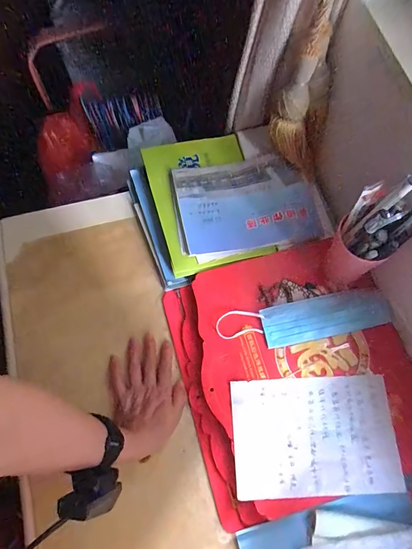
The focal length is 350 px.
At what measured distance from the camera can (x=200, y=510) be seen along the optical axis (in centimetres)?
43.7

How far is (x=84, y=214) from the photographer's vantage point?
23.37 inches

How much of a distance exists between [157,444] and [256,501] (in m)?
0.141

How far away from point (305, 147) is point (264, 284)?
0.216 m

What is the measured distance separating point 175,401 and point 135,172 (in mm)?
364

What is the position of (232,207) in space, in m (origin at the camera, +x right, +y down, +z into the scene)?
(0.041, -0.102, 0.544)

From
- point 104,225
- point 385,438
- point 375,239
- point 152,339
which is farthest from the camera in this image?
point 104,225

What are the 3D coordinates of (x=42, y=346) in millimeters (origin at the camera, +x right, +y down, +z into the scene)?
(-256, 114, 550)

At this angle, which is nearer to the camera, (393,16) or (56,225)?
(393,16)

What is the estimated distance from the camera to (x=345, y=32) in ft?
1.453

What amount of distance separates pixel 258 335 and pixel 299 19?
0.391 meters

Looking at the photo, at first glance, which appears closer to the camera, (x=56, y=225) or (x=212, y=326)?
(x=212, y=326)

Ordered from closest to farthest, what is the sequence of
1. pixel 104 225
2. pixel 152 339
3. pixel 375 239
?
pixel 375 239, pixel 152 339, pixel 104 225

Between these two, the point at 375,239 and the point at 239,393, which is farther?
the point at 239,393

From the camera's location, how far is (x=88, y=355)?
537mm

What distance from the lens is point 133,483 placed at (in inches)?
17.46

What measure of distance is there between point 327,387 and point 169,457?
23.2 cm

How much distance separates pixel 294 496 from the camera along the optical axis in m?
0.402

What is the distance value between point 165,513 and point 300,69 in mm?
586

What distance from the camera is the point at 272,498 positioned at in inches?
15.89

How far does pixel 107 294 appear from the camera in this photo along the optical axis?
58.0 centimetres

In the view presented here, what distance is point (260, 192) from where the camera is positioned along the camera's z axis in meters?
0.551

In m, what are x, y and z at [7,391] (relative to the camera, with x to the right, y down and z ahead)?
(-0.152, 0.090, 0.269)
